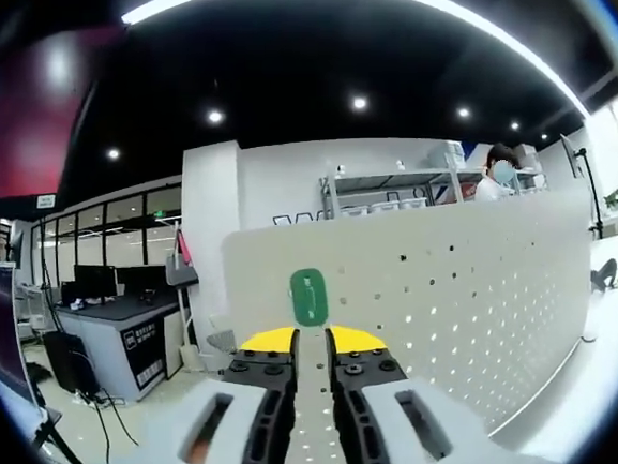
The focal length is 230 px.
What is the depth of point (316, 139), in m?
2.962
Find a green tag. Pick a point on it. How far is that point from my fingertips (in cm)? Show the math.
Where the fingertips would meet: pixel (303, 309), depth ≈ 12.4 cm
Green tag: pixel (307, 285), depth ≈ 16.2 cm
Ahead = object depth - fingertip depth = 16.2 - 12.4 = 3.8 cm
Right of the fingertips ≈ 0.3 cm
Down from the fingertips ≈ -0.4 cm
Straight-line distance = sqrt(ahead^2 + right^2 + down^2) = sqrt(3.8^2 + 0.3^2 + (-0.4)^2) = 3.8 cm
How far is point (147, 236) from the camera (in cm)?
291.4
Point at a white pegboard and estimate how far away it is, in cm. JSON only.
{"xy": [471, 290], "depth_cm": 16.6}
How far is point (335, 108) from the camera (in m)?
2.690
